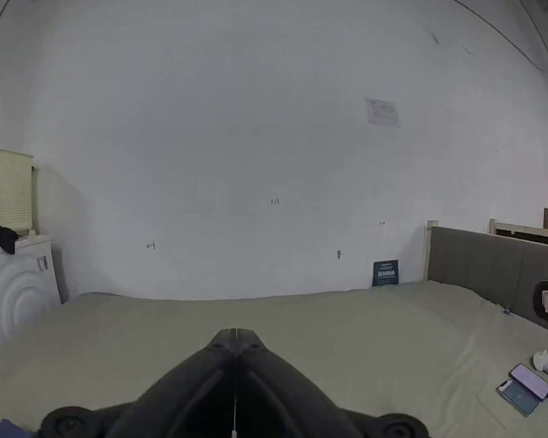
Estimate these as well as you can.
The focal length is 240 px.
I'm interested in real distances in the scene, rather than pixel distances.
The point at (x=347, y=203) from the point at (x=198, y=313), distance? Answer: 35.6 inches
How much more depth does the point at (x=176, y=115) have than the point at (x=126, y=305)? Answer: 6.6 inches
Could you tell me how far apart the point at (x=210, y=212) and the point at (x=401, y=312) really are? Answer: 38.6 inches
How far off is the point at (x=35, y=153) from the point at (x=176, y=115)? Answer: 39.5 inches
